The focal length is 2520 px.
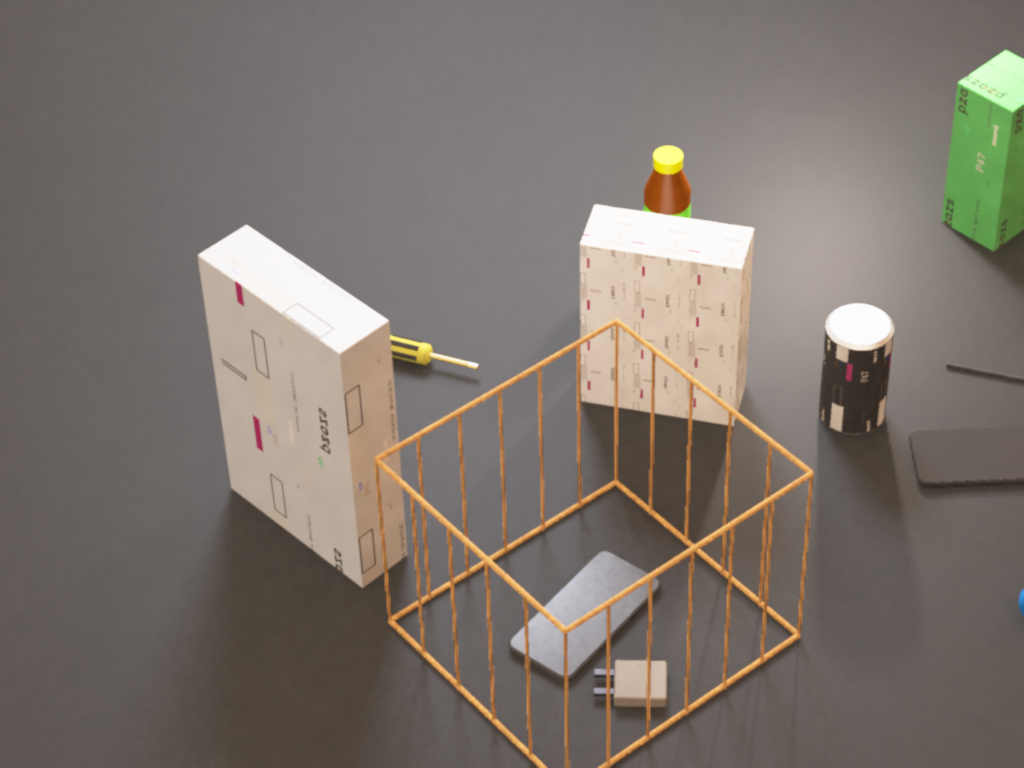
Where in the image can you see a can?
(855,368)

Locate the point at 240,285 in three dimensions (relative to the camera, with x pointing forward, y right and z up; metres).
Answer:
(2.238, -0.241, 0.087)

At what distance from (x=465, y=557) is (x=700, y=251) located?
366 millimetres

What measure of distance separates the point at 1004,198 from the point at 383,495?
779 mm

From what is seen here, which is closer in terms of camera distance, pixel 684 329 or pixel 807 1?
pixel 684 329

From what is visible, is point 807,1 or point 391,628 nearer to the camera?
point 391,628

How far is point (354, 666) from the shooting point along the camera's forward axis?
2.31 metres

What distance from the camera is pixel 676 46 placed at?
2988mm

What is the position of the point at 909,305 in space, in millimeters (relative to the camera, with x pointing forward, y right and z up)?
(2646, 417, 82)

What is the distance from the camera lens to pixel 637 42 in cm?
299.5

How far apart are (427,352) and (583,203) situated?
1.006 feet

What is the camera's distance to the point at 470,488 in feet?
8.10

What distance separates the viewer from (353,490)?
228.6 cm

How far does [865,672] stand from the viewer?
228.7 centimetres

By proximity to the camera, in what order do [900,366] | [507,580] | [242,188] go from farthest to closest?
[242,188] > [900,366] > [507,580]

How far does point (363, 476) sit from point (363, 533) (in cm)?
7.1

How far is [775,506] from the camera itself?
2.44 metres

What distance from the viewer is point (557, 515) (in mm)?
2432
